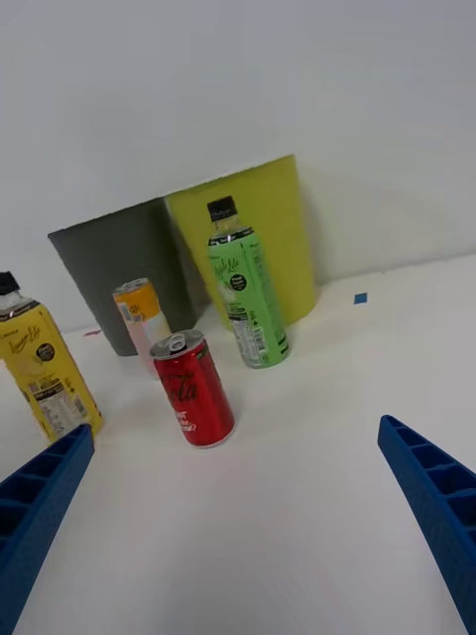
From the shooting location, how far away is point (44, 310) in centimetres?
41.7

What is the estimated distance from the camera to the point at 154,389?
1.717 feet

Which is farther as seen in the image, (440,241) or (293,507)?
(440,241)

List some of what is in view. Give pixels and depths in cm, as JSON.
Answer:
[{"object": "green bottle", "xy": [246, 289], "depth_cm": 44.5}, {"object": "red can", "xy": [195, 388], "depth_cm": 34.8}]

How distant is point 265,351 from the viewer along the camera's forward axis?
475mm

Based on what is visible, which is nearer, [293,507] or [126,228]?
[293,507]

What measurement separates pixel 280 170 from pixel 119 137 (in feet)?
1.10

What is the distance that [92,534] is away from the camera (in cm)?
32.0

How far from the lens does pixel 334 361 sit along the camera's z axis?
1.485ft

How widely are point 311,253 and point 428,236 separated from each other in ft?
0.63

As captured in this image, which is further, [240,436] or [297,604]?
[240,436]

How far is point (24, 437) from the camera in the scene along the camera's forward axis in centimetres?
50.4

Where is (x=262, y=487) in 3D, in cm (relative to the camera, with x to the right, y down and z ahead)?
(2.1, 13.6, 31.2)

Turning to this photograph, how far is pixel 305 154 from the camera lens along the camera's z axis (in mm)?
620

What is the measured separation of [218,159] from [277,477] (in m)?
0.53

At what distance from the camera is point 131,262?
0.58 metres

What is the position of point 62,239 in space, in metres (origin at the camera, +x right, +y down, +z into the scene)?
(-0.253, -0.115, 0.563)

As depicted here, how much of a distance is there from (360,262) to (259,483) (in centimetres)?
47.6
